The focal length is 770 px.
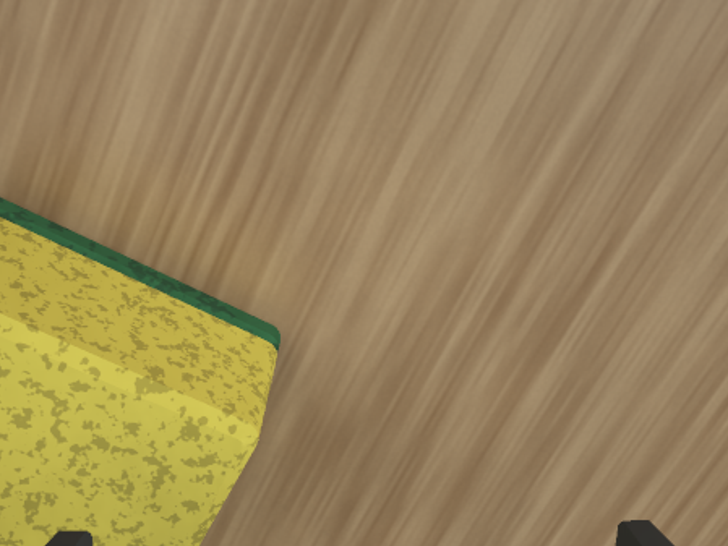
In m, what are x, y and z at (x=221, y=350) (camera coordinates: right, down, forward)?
(-0.023, 0.013, 0.128)

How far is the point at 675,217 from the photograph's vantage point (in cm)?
13.9

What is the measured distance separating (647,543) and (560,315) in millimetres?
67

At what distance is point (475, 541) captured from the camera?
0.17m

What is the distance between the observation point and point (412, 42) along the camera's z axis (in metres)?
0.13

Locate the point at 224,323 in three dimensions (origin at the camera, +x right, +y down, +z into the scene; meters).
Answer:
(-0.024, 0.009, 0.137)

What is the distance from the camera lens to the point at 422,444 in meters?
0.16

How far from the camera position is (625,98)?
0.13 m

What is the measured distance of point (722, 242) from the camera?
0.14 m

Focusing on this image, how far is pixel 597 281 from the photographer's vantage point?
143 mm

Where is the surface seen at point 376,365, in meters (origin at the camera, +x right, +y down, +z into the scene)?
(0.003, 0.018, 0.150)

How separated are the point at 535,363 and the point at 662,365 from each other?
25mm

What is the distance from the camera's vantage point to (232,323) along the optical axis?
0.14 metres

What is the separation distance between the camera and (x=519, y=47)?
0.420ft
